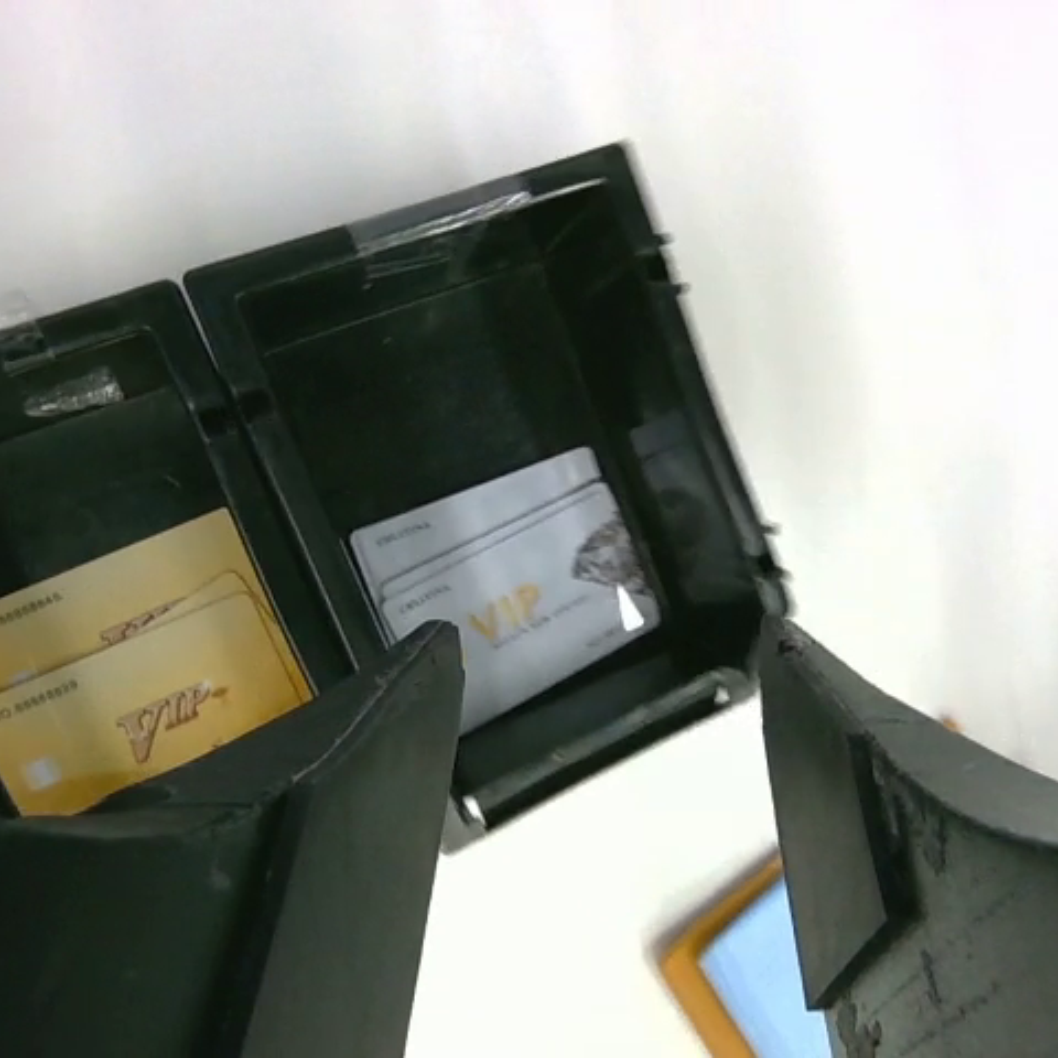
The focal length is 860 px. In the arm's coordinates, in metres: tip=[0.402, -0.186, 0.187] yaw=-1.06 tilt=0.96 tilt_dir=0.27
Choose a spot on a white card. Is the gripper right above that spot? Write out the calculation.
White card: at (554, 596)
Going straight down, the gripper lands at: (469, 606)
Error right in the picture ≈ 0.031 m
Error up in the picture ≈ 0.003 m
Picture right, in the arm's axes = (cos(yaw), sin(yaw)) = (cos(-1.06), sin(-1.06)) = (0.489, -0.872)
Picture up, in the arm's axes = (-sin(yaw), cos(yaw)) = (0.872, 0.489)
Move = error right × picture right + error up × picture up = 0.031 × (0.489, -0.872) + 0.003 × (0.872, 0.489) = (0.018, -0.026) m
Goal = tip + move = (0.402, -0.186) + (0.018, -0.026) = (0.420, -0.212) m
Length of the move = √(0.018² + (-0.026)²) = 0.032 m
Lined up (within 0.02 m)? 0.032 ≥ 0.02, so no
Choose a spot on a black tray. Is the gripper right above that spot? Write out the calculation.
Black tray: at (411, 353)
Going straight down, the gripper lands at: (469, 606)
Error right in the picture ≈ -0.020 m
Error up in the picture ≈ 0.086 m
Picture right, in the arm's axes = (cos(yaw), sin(yaw)) = (cos(-1.06), sin(-1.06)) = (0.489, -0.872)
Picture up, in the arm's axes = (-sin(yaw), cos(yaw)) = (0.872, 0.489)
Move = error right × picture right + error up × picture up = -0.020 × (0.489, -0.872) + 0.086 × (0.872, 0.489) = (0.065, 0.059) m
Goal = tip + move = (0.402, -0.186) + (0.065, 0.059) = (0.467, -0.127) m
Length of the move = √(0.065² + 0.059²) = 0.088 m
Lined up (within 0.02 m)? 0.088 ≥ 0.02, so no
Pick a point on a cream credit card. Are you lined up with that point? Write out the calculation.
Cream credit card: at (142, 706)
Going straight down, the gripper lands at: (469, 606)
Error right in the picture ≈ -0.102 m
Error up in the picture ≈ -0.030 m
Picture right, in the arm's axes = (cos(yaw), sin(yaw)) = (cos(-1.06), sin(-1.06)) = (0.489, -0.872)
Picture up, in the arm's axes = (-sin(yaw), cos(yaw)) = (0.872, 0.489)
Move = error right × picture right + error up × picture up = -0.102 × (0.489, -0.872) + (-0.030) × (0.872, 0.489) = (-0.076, 0.074) m
Goal = tip + move = (0.402, -0.186) + (-0.076, 0.074) = (0.326, -0.112) m
Length of the move = √((-0.076)² + 0.074²) = 0.106 m
Lined up (within 0.02 m)? 0.106 ≥ 0.02, so no
